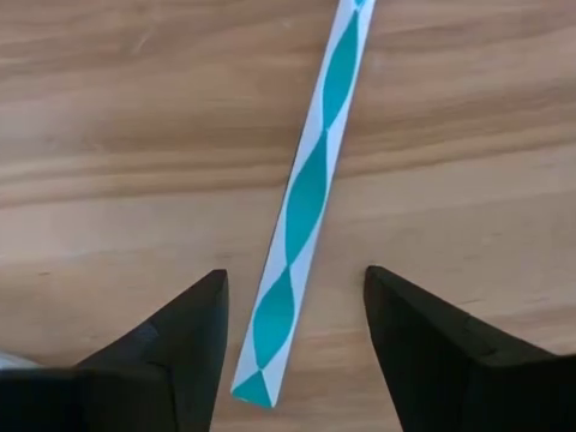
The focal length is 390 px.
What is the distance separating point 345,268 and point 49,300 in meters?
0.10

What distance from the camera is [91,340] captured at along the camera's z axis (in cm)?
12.8

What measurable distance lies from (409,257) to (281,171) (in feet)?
0.15

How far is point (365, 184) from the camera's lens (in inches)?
4.14

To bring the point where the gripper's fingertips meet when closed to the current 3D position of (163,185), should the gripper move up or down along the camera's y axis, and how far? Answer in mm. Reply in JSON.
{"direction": "up", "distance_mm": 28}

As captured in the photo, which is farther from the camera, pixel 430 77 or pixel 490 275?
pixel 490 275

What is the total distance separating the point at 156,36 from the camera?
0.09 m

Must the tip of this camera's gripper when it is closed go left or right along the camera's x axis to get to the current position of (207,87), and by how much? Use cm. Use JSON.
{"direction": "left", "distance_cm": 2.2}

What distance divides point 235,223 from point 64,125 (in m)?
0.05

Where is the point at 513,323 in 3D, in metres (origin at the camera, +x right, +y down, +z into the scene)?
(0.068, 0.033, 0.123)

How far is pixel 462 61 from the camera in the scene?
93 mm

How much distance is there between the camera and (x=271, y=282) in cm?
11.5

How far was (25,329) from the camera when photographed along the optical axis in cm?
12.6

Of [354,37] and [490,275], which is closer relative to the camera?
[354,37]

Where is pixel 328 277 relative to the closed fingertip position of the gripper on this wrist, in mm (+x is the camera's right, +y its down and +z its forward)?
(9, -1, 7)

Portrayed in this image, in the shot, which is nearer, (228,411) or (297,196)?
(297,196)

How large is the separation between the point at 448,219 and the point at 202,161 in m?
0.07

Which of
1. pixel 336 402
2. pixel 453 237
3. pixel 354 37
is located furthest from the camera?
pixel 336 402

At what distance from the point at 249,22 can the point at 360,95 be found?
3.1cm

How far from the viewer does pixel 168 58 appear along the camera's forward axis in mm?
93

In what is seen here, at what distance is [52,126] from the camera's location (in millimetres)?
99

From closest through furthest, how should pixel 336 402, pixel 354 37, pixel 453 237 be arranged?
pixel 354 37, pixel 453 237, pixel 336 402

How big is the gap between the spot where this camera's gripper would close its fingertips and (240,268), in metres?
0.02

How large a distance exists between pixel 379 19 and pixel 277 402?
0.12 meters

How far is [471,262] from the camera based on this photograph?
114 mm

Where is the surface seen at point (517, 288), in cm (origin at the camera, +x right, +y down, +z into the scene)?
(6.6, 2.1, 11.8)

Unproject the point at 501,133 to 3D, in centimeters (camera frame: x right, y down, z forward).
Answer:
(5.2, -2.0, 10.0)
